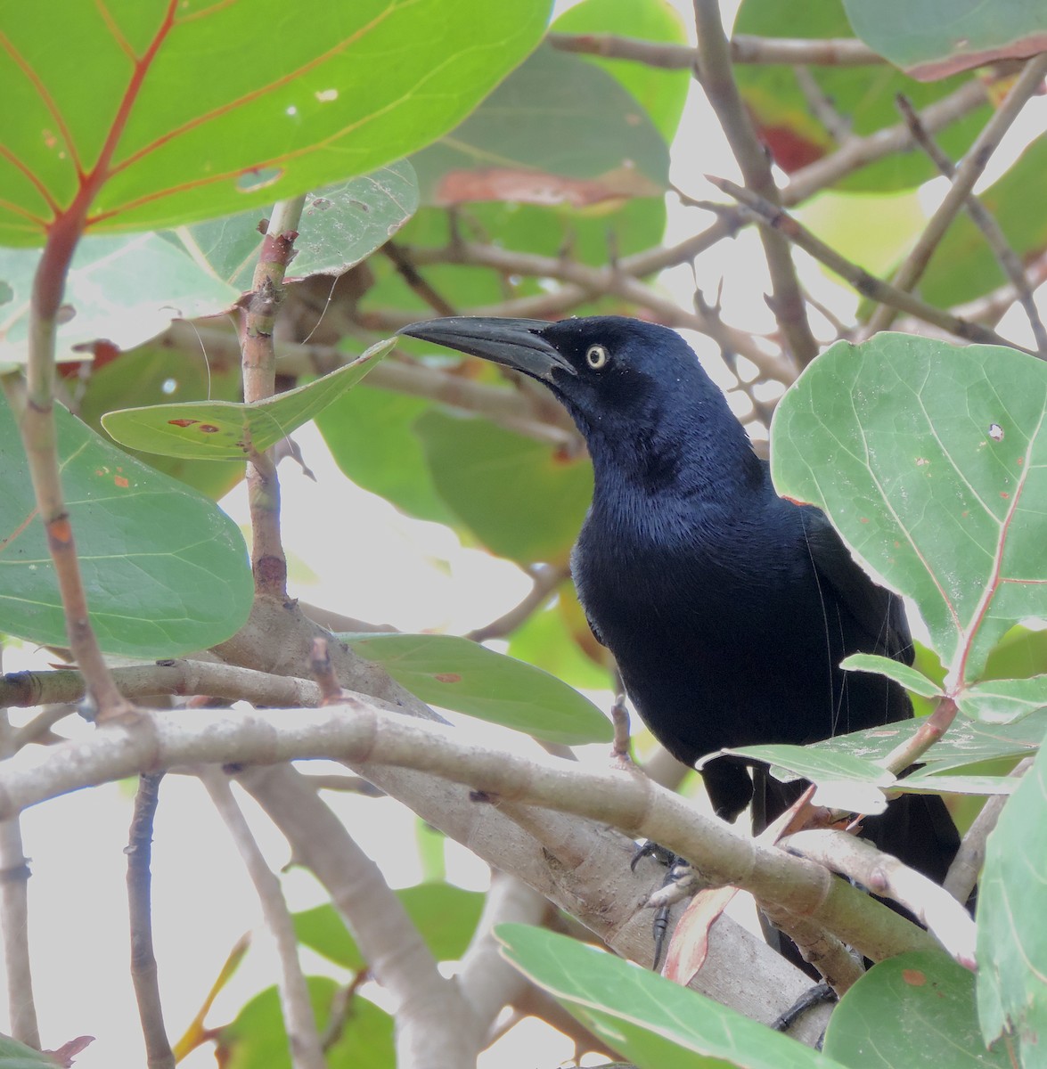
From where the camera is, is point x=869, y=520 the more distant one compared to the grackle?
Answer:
no
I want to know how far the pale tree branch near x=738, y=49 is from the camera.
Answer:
55.3cm from the camera.
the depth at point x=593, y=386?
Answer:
54.1cm.
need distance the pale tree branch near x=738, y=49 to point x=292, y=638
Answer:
About 25.3cm, straight-line.
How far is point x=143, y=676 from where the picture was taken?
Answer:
Looks like 36.1cm.
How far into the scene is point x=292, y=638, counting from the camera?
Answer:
Around 38.2cm.
